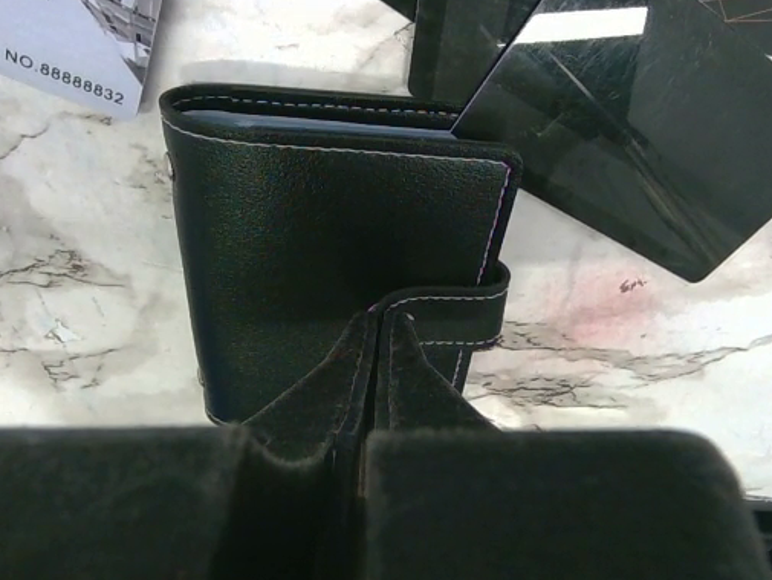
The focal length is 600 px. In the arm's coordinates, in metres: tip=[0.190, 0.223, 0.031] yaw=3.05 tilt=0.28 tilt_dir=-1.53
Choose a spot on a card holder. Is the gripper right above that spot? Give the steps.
Card holder: at (306, 221)
Spot straight below the gripper: (388, 274)
Gap right in the image ≈ -0.017 m
Gap up in the image ≈ 0.029 m
Image right, in the arm's axes = (cos(yaw), sin(yaw)) = (cos(3.05), sin(3.05)) = (-0.996, 0.091)
Image up, in the arm's axes = (-sin(yaw), cos(yaw)) = (-0.091, -0.996)
Move = gap right × image right + gap up × image up = -0.017 × (-0.996, 0.091) + 0.029 × (-0.091, -0.996) = (0.014, -0.030) m
Target = tip + move = (0.190, 0.223) + (0.014, -0.030) = (0.204, 0.193) m
Length of the move = √(0.014² + (-0.030)²) = 0.033 m
Lined up (within 0.02 m)? 0.033 ≥ 0.02, so no
